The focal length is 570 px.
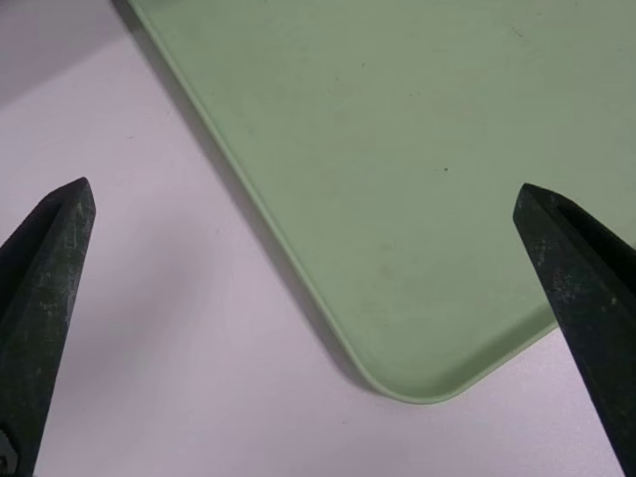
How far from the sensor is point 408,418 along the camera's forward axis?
0.881 feet

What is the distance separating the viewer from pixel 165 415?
25.4 centimetres

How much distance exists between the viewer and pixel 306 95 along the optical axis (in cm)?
27.3

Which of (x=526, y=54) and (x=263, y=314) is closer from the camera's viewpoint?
(x=263, y=314)

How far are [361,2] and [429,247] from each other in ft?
0.41

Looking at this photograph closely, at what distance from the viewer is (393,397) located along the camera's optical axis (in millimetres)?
261

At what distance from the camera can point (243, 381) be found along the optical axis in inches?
10.23

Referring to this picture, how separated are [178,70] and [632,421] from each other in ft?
0.76

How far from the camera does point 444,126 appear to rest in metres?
0.28

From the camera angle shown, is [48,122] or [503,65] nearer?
[48,122]

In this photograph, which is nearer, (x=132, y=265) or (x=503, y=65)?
(x=132, y=265)

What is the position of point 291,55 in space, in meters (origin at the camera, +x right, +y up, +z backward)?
(-0.013, 0.089, -0.274)

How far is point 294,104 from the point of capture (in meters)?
0.27

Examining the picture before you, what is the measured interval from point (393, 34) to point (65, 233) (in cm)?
22.3

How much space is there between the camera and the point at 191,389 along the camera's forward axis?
0.26 metres

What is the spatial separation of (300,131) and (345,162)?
2.6cm

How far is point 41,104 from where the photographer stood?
25.8cm

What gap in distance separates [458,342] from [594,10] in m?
0.18

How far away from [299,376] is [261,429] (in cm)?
2.9

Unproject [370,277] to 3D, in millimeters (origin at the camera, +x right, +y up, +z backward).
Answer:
(24, -18, -269)

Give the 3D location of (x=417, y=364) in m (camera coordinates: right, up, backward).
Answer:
(0.045, -0.058, -0.269)
